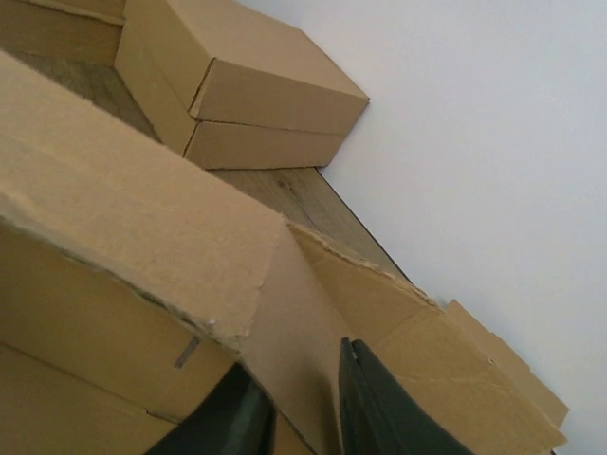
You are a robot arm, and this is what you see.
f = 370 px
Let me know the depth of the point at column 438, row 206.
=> about 48.0 cm
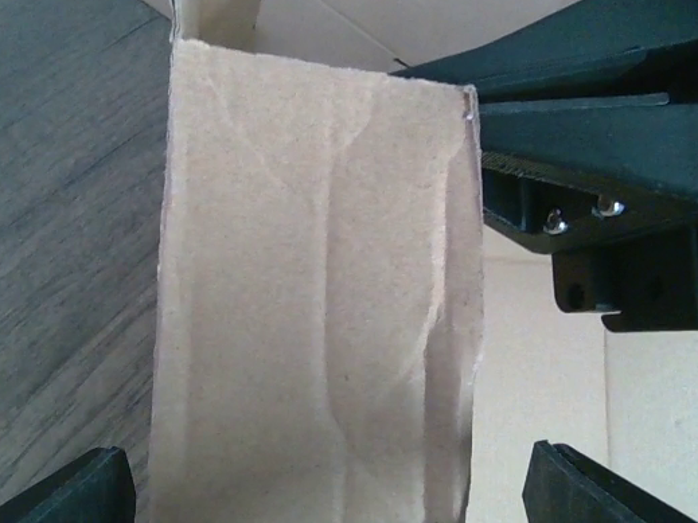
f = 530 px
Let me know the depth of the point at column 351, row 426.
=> about 9.2 cm
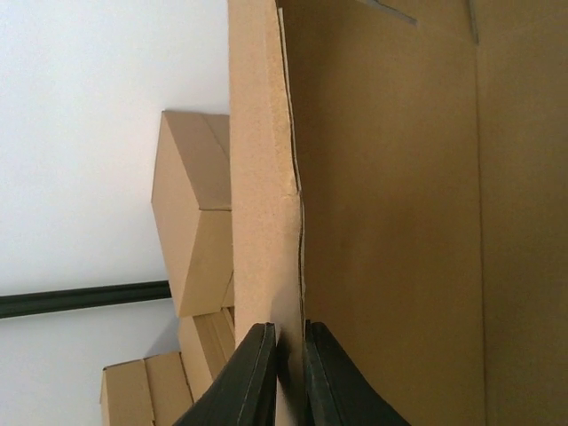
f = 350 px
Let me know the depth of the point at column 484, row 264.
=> about 23.9 cm
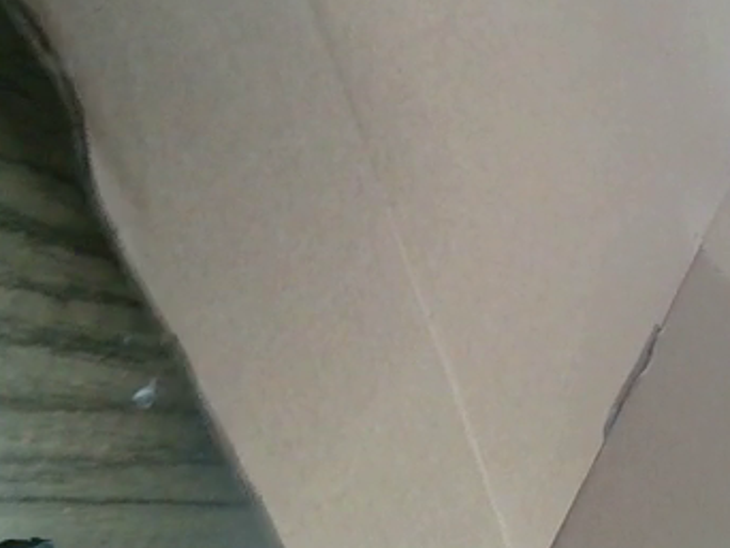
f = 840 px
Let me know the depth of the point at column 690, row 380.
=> about 27.1 cm
